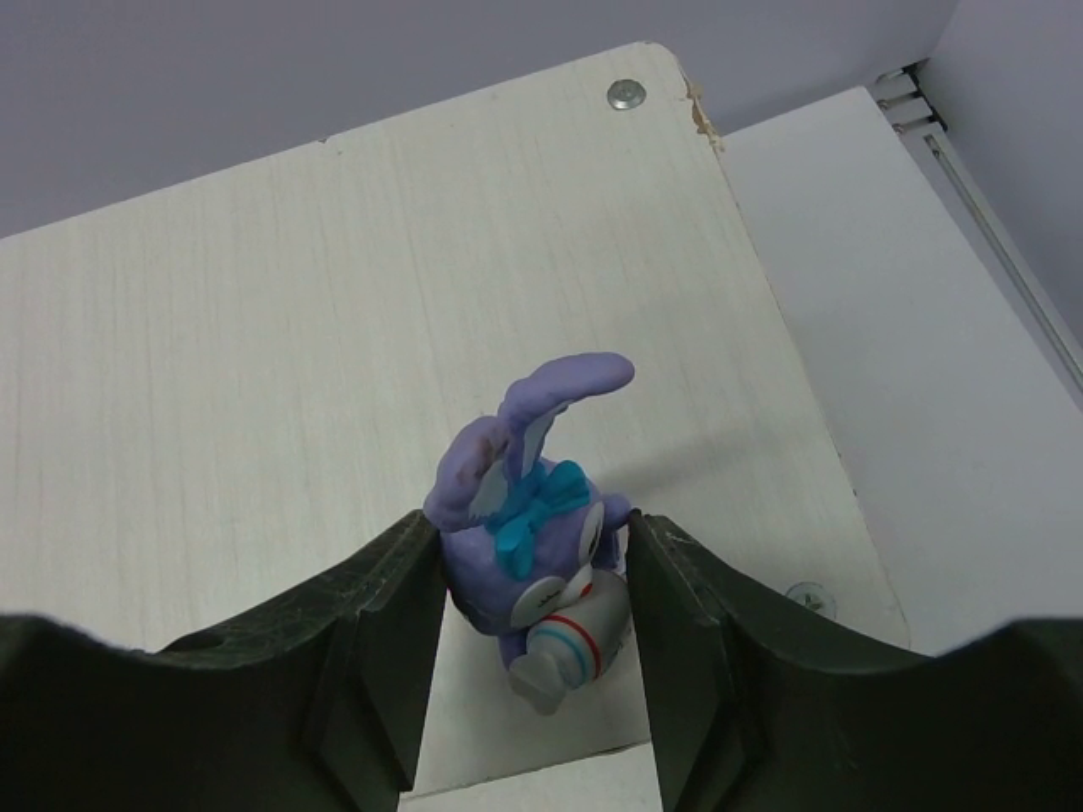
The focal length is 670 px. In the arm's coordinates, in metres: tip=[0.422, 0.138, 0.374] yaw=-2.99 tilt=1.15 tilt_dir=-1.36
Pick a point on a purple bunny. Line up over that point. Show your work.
Purple bunny: at (516, 501)
Going straight down, the gripper lands at: (524, 487)
Offset right in the image ≈ 0.004 m
Offset up in the image ≈ -0.008 m
Image right, in the arm's axes = (cos(yaw), sin(yaw)) = (cos(-2.99), sin(-2.99)) = (-0.989, -0.151)
Image up, in the arm's axes = (-sin(yaw), cos(yaw)) = (0.151, -0.989)
Move = offset right × image right + offset up × image up = 0.004 × (-0.989, -0.151) + (-0.008) × (0.151, -0.989) = (-0.005, 0.007) m
Goal = tip + move = (0.422, 0.138) + (-0.005, 0.007) = (0.417, 0.145) m
Length of the move = √((-0.005)² + 0.007²) = 0.009 m
Lined up before moving (within 0.02 m)? 0.009 < 0.02, so yes
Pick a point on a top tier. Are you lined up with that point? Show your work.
Top tier: at (256, 339)
Going straight down, the gripper lands at: (524, 487)
Offset right in the image ≈ -0.086 m
Offset up in the image ≈ 0.051 m
Image right, in the arm's axes = (cos(yaw), sin(yaw)) = (cos(-2.99), sin(-2.99)) = (-0.989, -0.151)
Image up, in the arm's axes = (-sin(yaw), cos(yaw)) = (0.151, -0.989)
Move = offset right × image right + offset up × image up = -0.086 × (-0.989, -0.151) + 0.051 × (0.151, -0.989) = (0.093, -0.037) m
Goal = tip + move = (0.422, 0.138) + (0.093, -0.037) = (0.515, 0.101) m
Length of the move = √(0.093² + (-0.037)²) = 0.100 m
Lined up (within 0.02 m)? 0.100 ≥ 0.02, so no
